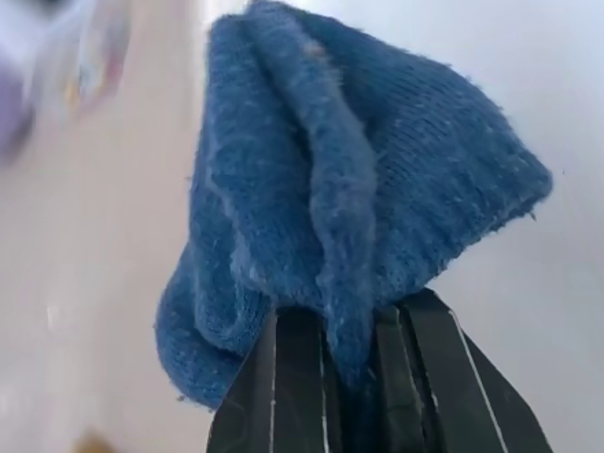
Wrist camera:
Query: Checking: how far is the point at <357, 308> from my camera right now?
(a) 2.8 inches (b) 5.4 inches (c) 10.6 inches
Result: a
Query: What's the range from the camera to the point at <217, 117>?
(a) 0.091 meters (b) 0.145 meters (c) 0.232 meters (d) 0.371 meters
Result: a
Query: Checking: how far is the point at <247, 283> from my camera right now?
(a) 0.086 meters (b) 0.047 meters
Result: a
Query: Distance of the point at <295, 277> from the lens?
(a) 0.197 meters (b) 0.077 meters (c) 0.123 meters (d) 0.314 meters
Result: b
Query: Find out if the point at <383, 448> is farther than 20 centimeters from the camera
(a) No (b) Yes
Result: a
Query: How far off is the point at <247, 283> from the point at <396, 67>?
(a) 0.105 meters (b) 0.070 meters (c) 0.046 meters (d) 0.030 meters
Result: c
